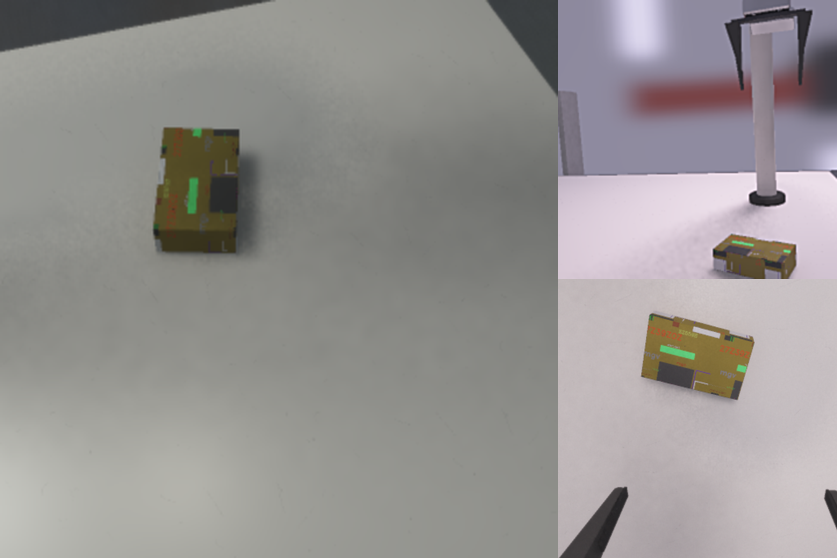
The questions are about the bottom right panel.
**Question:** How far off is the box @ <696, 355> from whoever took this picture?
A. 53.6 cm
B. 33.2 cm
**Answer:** B

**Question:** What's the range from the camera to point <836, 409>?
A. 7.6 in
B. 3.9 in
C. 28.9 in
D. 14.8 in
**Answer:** D

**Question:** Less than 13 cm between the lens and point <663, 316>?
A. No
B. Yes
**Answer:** A

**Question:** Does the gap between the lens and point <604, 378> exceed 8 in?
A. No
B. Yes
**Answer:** B

